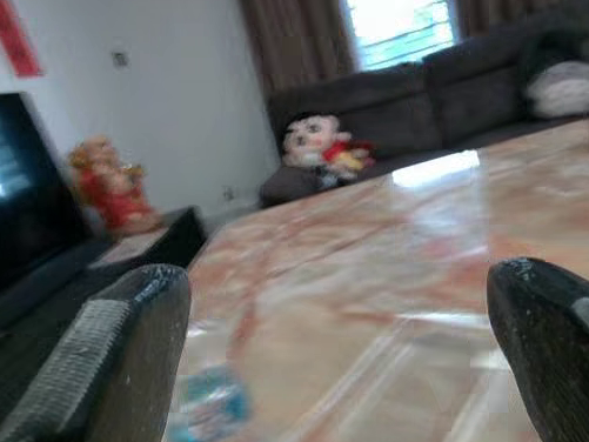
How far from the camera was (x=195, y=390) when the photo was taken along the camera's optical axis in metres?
0.277

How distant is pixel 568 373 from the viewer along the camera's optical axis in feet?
0.232

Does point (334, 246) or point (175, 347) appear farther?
point (334, 246)

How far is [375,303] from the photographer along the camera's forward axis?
1.520ft

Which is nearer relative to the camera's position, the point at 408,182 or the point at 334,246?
the point at 334,246

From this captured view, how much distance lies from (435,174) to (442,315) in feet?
1.551

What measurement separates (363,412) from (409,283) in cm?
18.4

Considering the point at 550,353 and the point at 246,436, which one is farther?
the point at 246,436

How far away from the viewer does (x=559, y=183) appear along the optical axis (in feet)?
1.997

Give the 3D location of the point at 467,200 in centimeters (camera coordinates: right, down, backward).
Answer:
(23.9, -2.8, -66.0)

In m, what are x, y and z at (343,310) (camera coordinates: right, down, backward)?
(0.049, 0.089, -0.471)

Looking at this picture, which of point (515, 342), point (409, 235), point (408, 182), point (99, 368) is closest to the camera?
point (99, 368)

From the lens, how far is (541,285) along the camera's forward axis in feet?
0.266

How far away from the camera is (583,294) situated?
72 millimetres

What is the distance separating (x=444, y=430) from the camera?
286 millimetres

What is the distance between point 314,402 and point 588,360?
1.011 ft

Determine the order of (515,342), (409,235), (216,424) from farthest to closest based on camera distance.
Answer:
(409,235) → (216,424) → (515,342)

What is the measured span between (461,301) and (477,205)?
0.809 feet

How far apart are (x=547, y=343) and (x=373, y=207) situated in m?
0.693

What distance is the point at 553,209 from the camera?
539 mm

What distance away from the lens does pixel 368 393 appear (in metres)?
0.341

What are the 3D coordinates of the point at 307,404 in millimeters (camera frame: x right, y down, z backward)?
(10, 137, -351)

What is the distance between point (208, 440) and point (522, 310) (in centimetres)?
23.2
